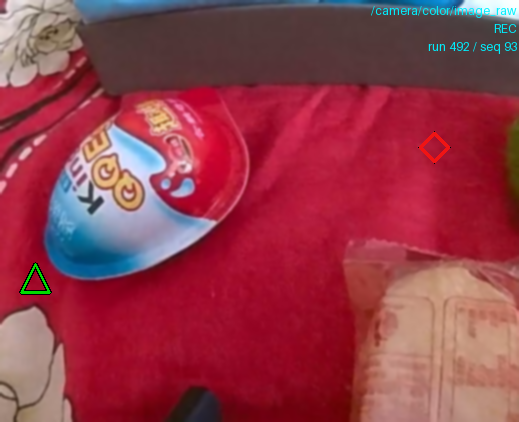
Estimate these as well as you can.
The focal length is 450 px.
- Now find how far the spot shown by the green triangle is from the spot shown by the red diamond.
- My estimate is 0.146 m.
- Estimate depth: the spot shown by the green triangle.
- About 0.145 m.
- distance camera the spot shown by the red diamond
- It's 0.148 m away.
